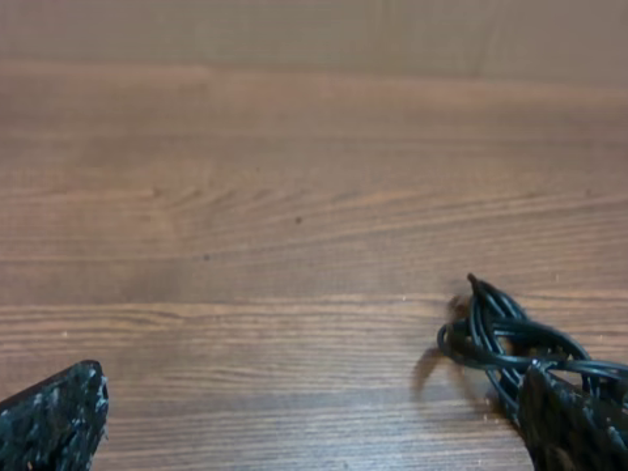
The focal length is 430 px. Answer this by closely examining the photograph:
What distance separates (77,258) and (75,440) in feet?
0.88

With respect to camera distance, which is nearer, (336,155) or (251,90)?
(336,155)

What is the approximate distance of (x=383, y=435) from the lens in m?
0.24

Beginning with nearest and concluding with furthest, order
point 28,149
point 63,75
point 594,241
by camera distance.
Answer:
point 594,241 < point 28,149 < point 63,75

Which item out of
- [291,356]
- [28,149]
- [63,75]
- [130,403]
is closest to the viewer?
[130,403]

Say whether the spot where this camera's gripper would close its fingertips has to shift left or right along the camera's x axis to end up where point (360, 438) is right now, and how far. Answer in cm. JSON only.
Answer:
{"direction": "right", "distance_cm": 2.6}

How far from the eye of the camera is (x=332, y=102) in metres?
0.51

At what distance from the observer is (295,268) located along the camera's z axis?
0.33 meters

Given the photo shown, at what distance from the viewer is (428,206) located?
38.9cm

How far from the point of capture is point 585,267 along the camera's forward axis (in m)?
0.35

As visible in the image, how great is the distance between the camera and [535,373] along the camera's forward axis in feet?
0.29

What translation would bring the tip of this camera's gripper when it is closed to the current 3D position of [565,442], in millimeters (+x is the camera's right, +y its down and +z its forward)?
(47, 5, -16)

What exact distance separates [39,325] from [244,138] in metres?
0.25

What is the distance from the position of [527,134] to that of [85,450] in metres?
0.53

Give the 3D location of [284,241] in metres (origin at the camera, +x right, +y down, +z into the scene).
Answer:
(-0.024, 0.005, 0.344)

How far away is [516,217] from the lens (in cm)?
38.9

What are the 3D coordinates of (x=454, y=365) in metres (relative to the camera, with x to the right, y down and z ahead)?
(0.093, 0.086, 0.279)

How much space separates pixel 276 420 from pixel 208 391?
0.04 meters

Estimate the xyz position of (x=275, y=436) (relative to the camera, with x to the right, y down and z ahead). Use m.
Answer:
(-0.022, 0.113, 0.239)

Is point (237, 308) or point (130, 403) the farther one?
point (237, 308)

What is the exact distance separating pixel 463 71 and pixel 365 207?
0.34m

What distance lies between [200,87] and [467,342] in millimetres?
426

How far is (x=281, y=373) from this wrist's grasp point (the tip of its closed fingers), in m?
0.18

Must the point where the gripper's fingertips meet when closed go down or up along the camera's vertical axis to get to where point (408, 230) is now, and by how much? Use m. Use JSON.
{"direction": "up", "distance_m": 0.038}

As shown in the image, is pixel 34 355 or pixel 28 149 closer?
pixel 34 355

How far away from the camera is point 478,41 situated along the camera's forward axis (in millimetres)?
562

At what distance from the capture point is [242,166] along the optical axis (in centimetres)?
40.8
